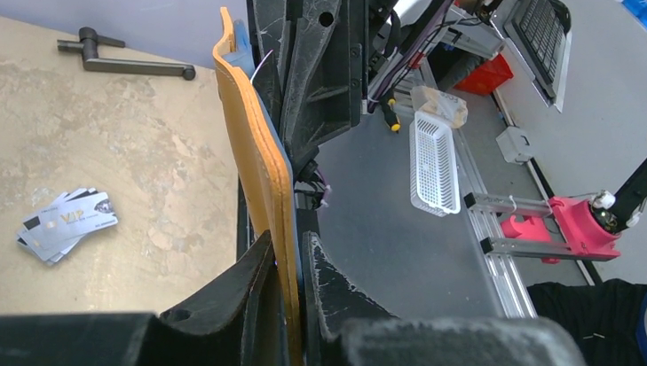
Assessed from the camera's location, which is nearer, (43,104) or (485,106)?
(43,104)

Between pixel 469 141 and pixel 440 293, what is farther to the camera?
pixel 469 141

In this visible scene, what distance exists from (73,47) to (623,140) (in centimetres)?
263.7

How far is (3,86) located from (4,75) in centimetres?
2.3

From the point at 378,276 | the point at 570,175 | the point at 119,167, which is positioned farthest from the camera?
the point at 570,175

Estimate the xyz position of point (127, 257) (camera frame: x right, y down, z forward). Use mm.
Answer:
(-276, 105, 526)

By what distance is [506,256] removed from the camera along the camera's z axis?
0.84 meters

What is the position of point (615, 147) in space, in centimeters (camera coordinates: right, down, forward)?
(167.8, -20.5, 222.2)

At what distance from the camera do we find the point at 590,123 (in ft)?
7.76

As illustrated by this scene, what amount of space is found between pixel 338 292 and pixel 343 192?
0.67 meters

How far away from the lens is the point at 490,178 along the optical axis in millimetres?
2467

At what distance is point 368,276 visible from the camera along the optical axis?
2.199 ft

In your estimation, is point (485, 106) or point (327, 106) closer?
point (327, 106)

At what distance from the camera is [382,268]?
69.2cm

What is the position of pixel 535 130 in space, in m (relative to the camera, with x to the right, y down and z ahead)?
(1.483, -0.368, 2.694)

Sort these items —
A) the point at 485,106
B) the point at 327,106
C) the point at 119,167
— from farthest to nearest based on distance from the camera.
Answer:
the point at 485,106 → the point at 119,167 → the point at 327,106

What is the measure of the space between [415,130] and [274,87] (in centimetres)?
78.6

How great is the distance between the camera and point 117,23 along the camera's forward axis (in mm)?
699

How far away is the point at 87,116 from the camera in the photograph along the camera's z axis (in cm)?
61.4

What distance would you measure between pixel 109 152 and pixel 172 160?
3.81 inches

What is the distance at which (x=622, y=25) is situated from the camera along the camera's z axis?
2.27m

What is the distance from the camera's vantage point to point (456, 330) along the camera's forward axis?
0.109 ft

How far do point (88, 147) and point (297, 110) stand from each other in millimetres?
548
